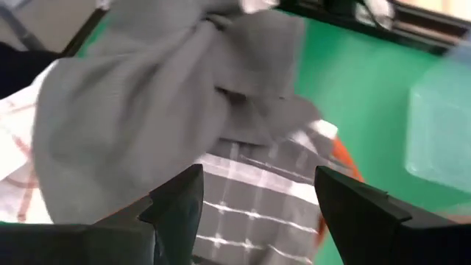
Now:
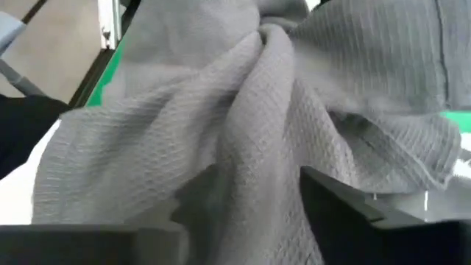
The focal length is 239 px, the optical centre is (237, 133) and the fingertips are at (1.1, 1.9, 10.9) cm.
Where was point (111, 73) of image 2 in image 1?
[97, 33]
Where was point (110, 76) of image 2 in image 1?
[96, 36]
